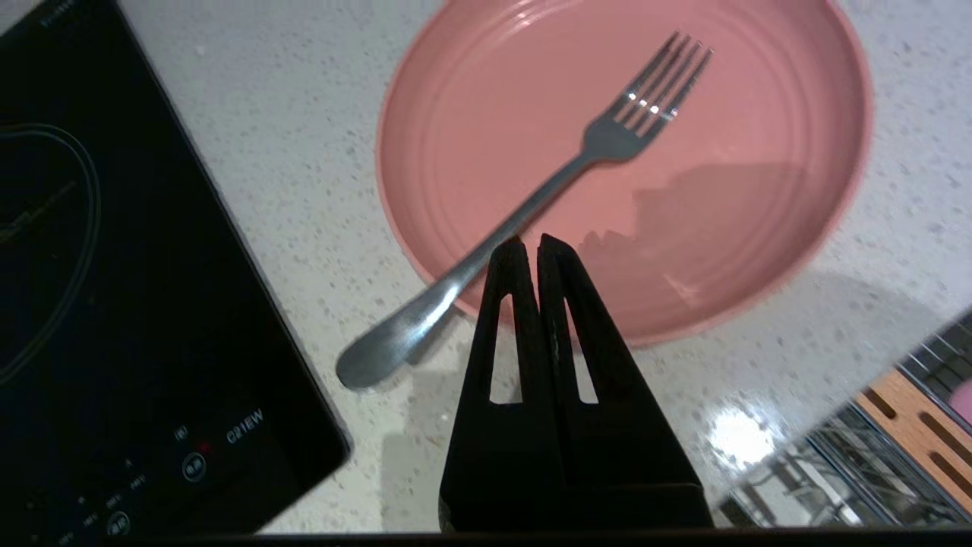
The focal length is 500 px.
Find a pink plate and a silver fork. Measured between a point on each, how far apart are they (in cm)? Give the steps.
Pink plate: pixel (693, 225), depth: about 20.0 cm
Silver fork: pixel (626, 128), depth: about 21.7 cm
Gap across the image: about 5.0 cm
Depth gap = 21.7 - 20.0 = 1.7 cm
Total distance = sqrt(gap across the image^2 + depth gap^2) = sqrt(5.0^2 + 1.7^2) = 5.3 cm
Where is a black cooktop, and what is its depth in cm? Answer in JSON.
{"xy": [170, 435], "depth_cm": 23.8}
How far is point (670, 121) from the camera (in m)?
0.213
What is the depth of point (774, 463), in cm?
17.6
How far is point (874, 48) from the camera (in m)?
0.203
